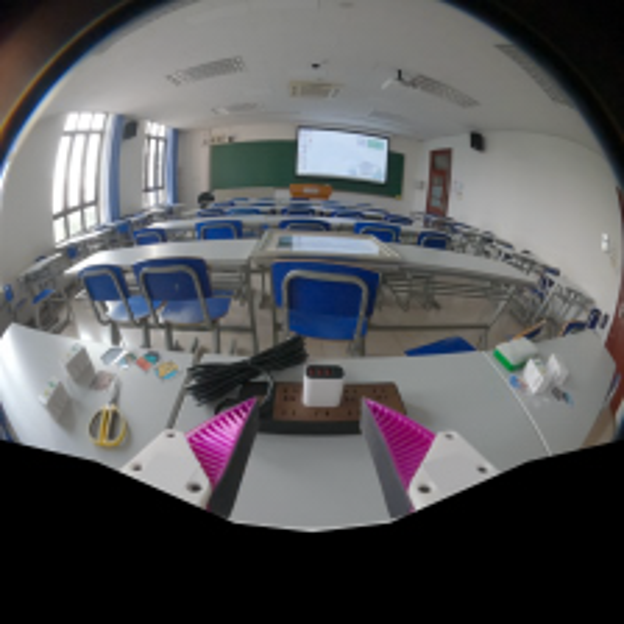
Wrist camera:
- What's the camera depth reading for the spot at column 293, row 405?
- 29.8 cm
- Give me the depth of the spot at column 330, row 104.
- 368.2 cm
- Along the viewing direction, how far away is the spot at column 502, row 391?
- 34.7 cm
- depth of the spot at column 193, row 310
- 109.6 cm
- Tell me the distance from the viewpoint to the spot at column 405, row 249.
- 125.3 cm
